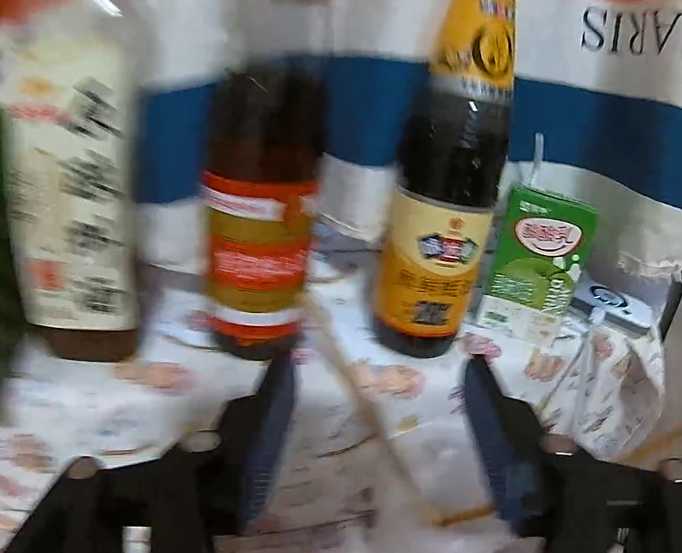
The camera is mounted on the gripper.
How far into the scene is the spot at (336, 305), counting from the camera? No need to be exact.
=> about 30 cm
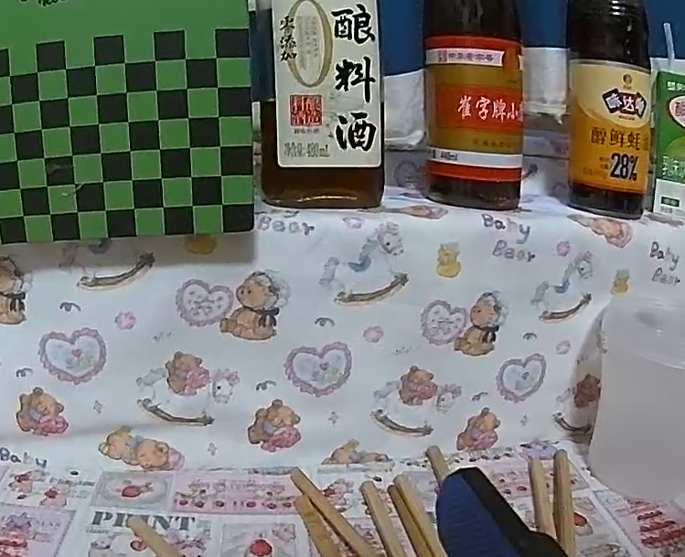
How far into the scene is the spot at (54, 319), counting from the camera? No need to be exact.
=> about 26 cm
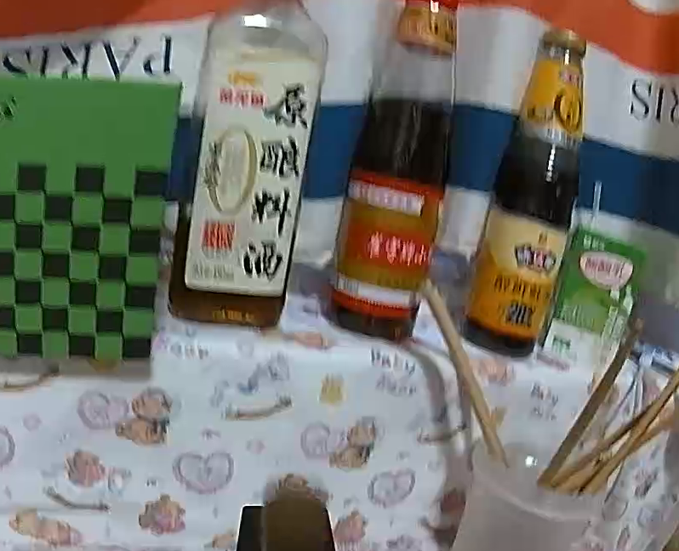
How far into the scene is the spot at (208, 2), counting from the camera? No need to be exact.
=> about 33 cm
